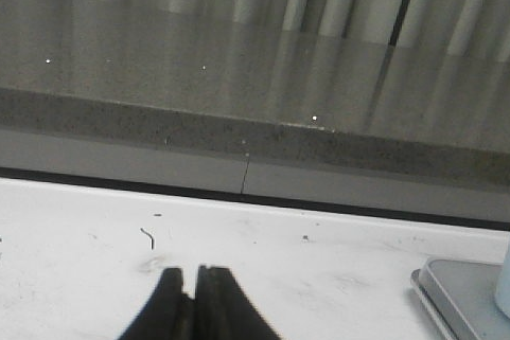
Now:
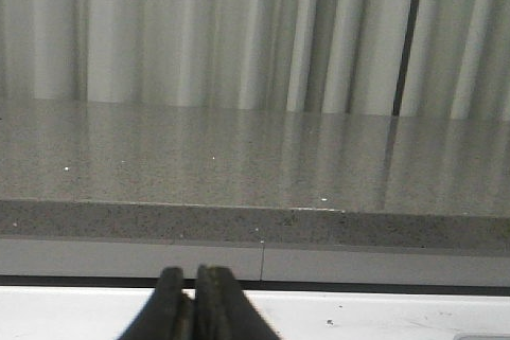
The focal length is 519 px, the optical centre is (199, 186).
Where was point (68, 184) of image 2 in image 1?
[49, 76]
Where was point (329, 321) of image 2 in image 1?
[305, 237]
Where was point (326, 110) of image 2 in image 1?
[322, 33]
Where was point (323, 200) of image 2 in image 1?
[313, 119]
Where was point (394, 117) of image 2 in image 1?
[391, 46]
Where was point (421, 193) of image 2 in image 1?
[412, 120]
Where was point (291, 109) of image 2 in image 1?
[287, 28]
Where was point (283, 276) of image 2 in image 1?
[264, 192]
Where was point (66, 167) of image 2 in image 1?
[47, 60]
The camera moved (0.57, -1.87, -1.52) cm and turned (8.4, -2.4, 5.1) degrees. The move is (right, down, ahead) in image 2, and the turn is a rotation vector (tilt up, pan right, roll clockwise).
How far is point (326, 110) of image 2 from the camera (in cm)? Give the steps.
Same point in image 1: (322, 33)
Lens distortion: small
With the camera's turn undone = (322, 33) rotated by (-8.4, 2.4, -5.1) degrees = (330, 101)
Shift in y = 101 − 110 = -9 px, too small to triangulate
Depth by eye ≈ 116.8 cm
